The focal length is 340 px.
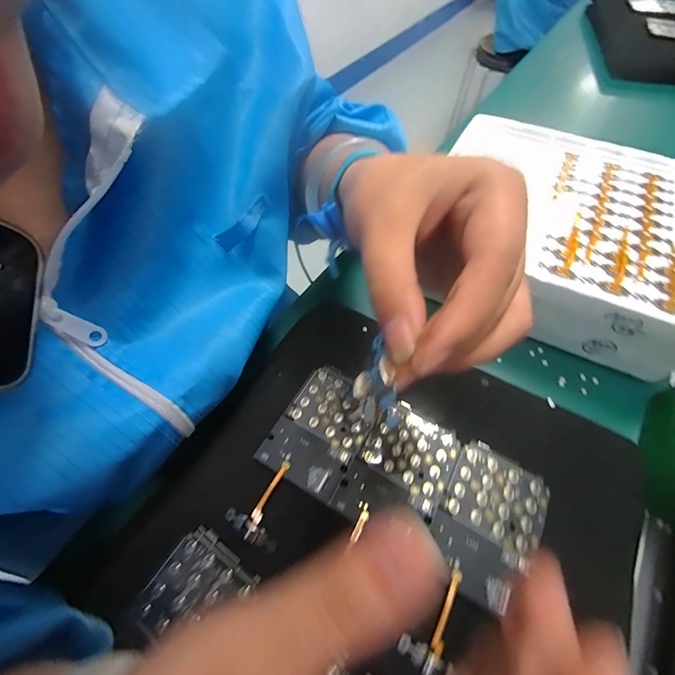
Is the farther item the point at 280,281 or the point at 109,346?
the point at 280,281

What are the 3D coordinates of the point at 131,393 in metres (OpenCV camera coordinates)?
(-0.104, 0.028, 0.170)

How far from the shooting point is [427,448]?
21.6 cm

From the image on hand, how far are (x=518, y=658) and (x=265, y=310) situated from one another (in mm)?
202

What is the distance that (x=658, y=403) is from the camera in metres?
0.245

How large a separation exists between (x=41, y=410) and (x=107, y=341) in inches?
1.79

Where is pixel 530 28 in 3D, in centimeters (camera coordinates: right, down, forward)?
(62.7, -100.5, 109.0)

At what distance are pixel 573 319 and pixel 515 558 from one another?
17.1 centimetres

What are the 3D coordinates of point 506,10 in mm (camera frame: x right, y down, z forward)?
(566, -1097, 1127)

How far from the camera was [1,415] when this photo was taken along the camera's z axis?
0.139m

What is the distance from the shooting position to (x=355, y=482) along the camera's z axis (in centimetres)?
20.6

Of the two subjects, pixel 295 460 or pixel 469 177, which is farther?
pixel 295 460

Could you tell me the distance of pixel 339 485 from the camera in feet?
0.674

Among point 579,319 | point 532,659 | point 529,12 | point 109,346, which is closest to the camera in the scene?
point 532,659

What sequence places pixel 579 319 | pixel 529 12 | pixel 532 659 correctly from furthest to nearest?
pixel 529 12 → pixel 579 319 → pixel 532 659

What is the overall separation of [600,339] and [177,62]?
322 mm

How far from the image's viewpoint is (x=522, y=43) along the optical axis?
1140 mm

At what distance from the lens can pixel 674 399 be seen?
0.763 ft

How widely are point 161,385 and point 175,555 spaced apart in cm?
9.6

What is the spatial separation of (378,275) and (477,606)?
179 mm

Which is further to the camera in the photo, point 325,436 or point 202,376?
point 325,436

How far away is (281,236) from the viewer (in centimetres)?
24.7

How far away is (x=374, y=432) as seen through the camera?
0.222 m
